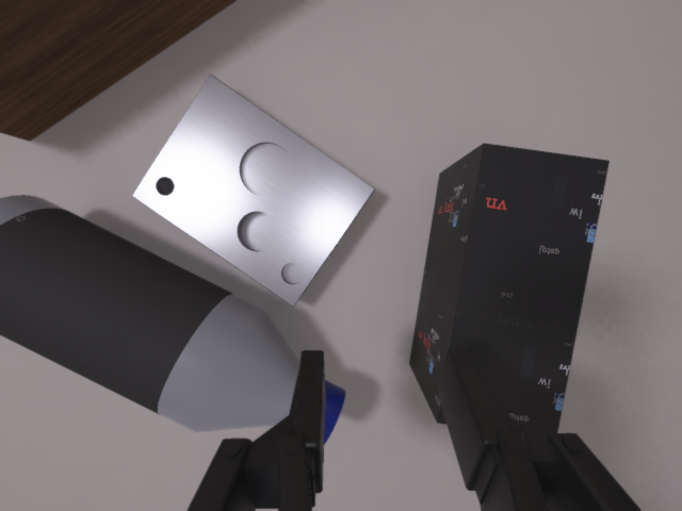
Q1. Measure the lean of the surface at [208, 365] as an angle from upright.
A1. 71 degrees

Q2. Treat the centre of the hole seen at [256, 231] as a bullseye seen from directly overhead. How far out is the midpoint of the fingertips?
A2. 8 cm

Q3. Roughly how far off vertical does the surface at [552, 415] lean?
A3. 90 degrees

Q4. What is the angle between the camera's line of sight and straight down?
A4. 4 degrees

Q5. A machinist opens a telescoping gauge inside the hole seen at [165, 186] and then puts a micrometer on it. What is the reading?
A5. 1 cm

